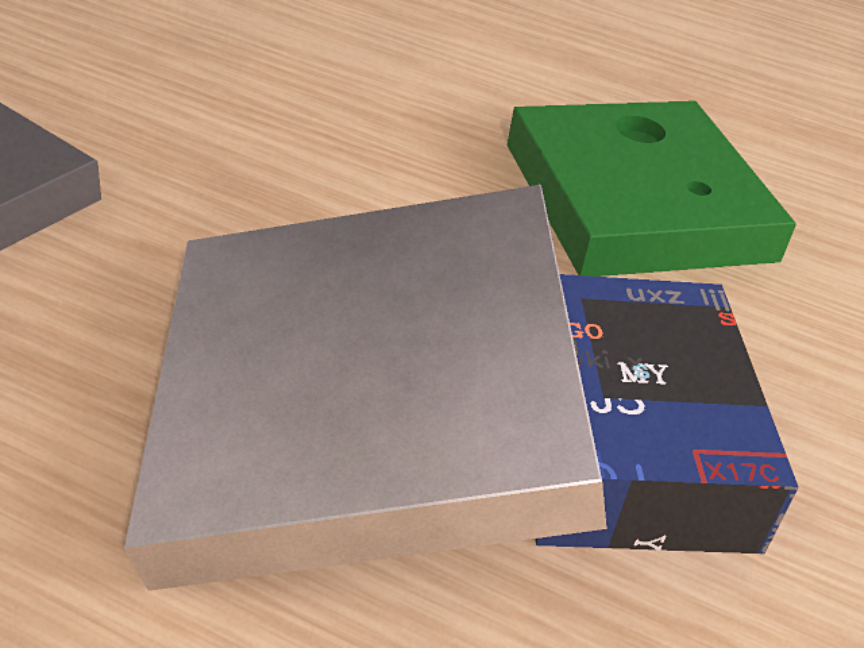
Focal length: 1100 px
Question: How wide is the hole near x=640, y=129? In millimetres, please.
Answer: About 19mm.

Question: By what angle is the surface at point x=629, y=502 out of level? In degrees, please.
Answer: About 90°.

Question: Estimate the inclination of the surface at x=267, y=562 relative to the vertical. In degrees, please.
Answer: About 0°.

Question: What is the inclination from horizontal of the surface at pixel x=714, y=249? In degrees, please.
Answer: About 90°.

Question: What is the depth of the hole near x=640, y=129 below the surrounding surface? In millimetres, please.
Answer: About 6mm.

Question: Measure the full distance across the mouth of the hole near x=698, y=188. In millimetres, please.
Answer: About 9mm.

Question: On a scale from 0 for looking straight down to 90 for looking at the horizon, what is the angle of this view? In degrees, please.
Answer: About 49°.

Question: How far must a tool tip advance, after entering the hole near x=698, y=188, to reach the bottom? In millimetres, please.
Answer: About 3mm.

